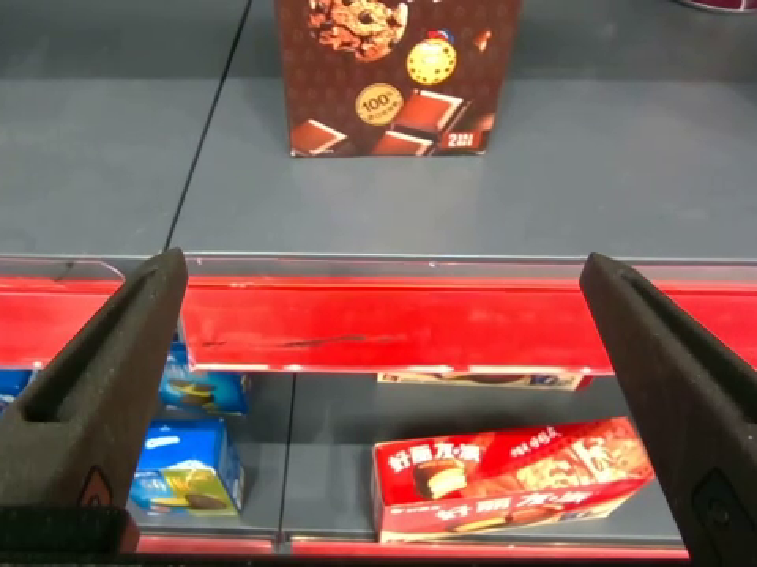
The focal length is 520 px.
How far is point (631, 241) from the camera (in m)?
0.199
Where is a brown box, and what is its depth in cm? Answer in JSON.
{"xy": [398, 71], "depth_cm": 20.1}
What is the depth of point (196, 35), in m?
0.309
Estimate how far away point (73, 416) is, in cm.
7.6
